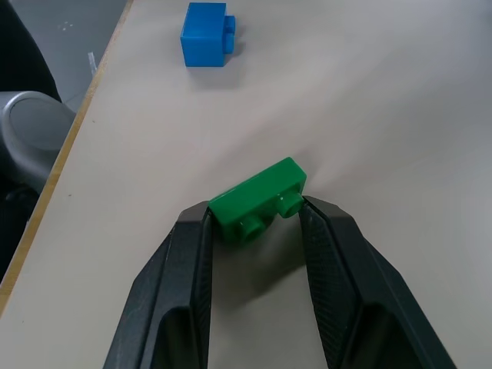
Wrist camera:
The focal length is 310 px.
What's the physical length of the green block at (257, 202)? Tell me briefly.

Physically, the green block at (257, 202) is about 1.2 inches in length.

